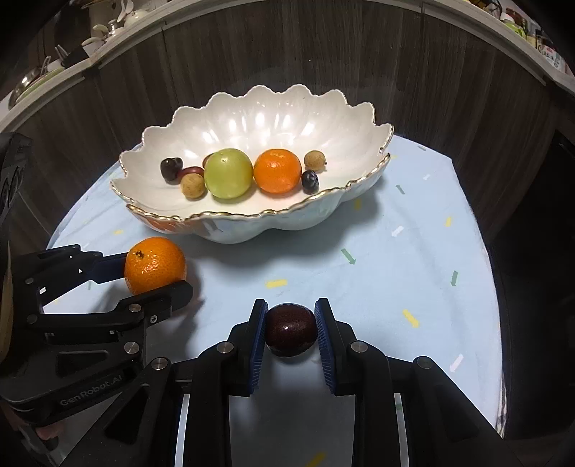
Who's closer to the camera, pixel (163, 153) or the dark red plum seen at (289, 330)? I'd say the dark red plum seen at (289, 330).
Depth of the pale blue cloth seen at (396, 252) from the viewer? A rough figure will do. About 17 centimeters.
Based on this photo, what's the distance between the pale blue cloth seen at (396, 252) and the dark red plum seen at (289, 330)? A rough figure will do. Best guess: 11 centimeters.
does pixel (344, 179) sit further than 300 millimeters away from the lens no
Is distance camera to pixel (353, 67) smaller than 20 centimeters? no
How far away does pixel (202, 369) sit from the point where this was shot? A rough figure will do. Close to 6 centimeters.
